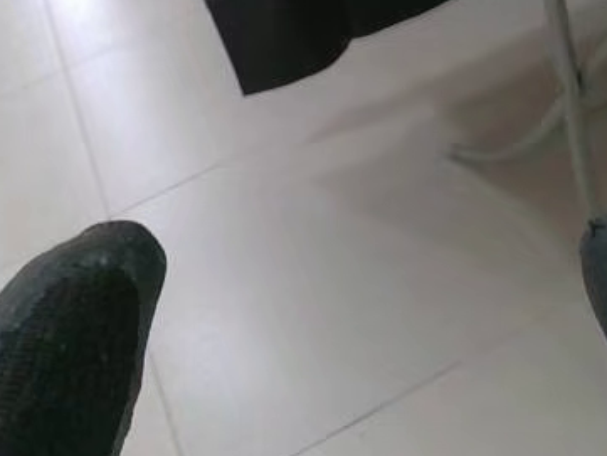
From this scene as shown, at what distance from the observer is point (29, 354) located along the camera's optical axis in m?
0.071

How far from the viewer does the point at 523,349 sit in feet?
2.881

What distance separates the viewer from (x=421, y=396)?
896 mm

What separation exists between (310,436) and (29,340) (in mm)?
888

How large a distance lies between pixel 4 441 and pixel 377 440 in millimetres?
870

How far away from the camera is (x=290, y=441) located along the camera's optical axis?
3.036 ft

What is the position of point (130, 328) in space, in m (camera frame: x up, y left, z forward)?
(-0.012, 0.021, 0.087)

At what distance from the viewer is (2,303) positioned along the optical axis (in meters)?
0.077

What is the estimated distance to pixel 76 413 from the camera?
0.238ft

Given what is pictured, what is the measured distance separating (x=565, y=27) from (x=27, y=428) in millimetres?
859

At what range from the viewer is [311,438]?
3.009ft

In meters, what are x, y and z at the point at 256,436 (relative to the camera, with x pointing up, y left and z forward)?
(-0.280, 0.062, 0.948)

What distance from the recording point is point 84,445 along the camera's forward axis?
0.240 feet

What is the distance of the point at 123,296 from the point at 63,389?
0.015 meters

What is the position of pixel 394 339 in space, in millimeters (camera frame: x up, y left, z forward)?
(-152, -126, 950)

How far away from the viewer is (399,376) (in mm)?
920
